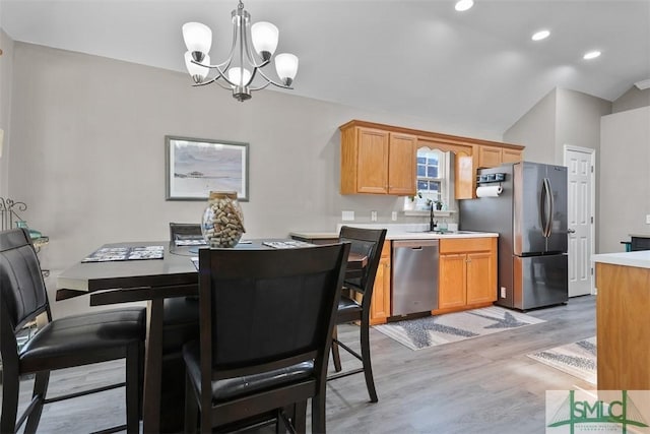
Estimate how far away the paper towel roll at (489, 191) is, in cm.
423.0
